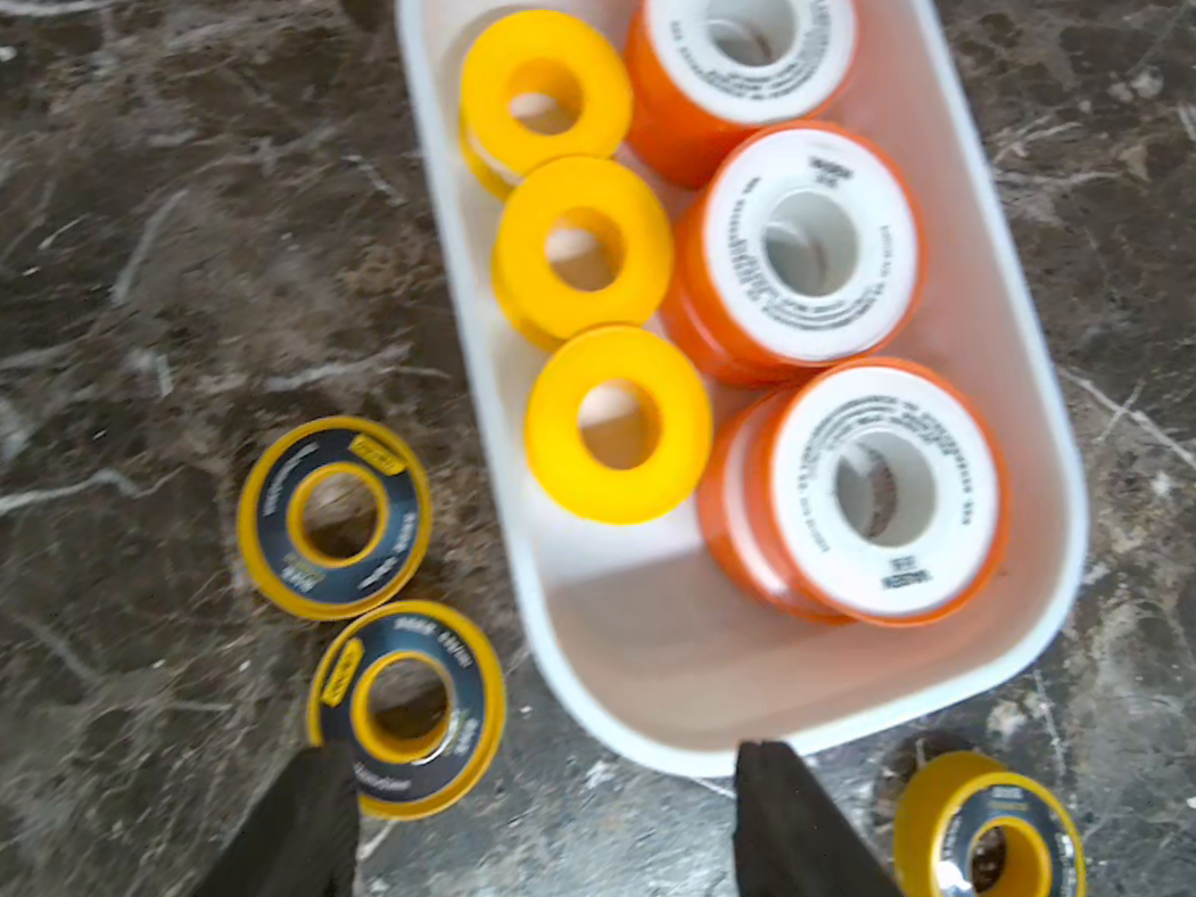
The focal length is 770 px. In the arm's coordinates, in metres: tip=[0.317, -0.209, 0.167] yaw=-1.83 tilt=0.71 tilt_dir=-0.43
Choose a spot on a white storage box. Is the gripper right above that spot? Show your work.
White storage box: pixel (681, 672)
Where the gripper would land: (471, 635)
Gap right in the picture ≈ 0.066 m
Gap up in the picture ≈ -0.012 m
Picture right, in the arm's axes = (cos(yaw), sin(yaw)) = (cos(-1.83), sin(-1.83)) = (-0.256, -0.967)
Picture up, in the arm's axes = (-sin(yaw), cos(yaw)) = (0.967, -0.256)
Move = gap right × picture right + gap up × picture up = 0.066 × (-0.256, -0.967) + (-0.012) × (0.967, -0.256) = (-0.029, -0.061) m
New position = tip + move = (0.317, -0.209) + (-0.029, -0.061) = (0.288, -0.270) m
Distance to move = √((-0.029)² + (-0.061)²) = 0.068 m
Lined up (within 0.02 m)? 0.068 ≥ 0.02, so no
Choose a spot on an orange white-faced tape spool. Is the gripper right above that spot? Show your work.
Orange white-faced tape spool: pixel (742, 41)
Where the gripper would land: (471, 635)
Gap right in the picture ≈ 0.087 m
Gap up in the picture ≈ 0.179 m
Picture right, in the arm's axes = (cos(yaw), sin(yaw)) = (cos(-1.83), sin(-1.83)) = (-0.256, -0.967)
Picture up, in the arm's axes = (-sin(yaw), cos(yaw)) = (0.967, -0.256)
Move = gap right × picture right + gap up × picture up = 0.087 × (-0.256, -0.967) + 0.179 × (0.967, -0.256) = (0.151, -0.130) m
New position = tip + move = (0.317, -0.209) + (0.151, -0.130) = (0.468, -0.339) m
Distance to move = √(0.151² + (-0.130)²) = 0.199 m
Lined up (within 0.02 m)? 0.199 ≥ 0.02, so no
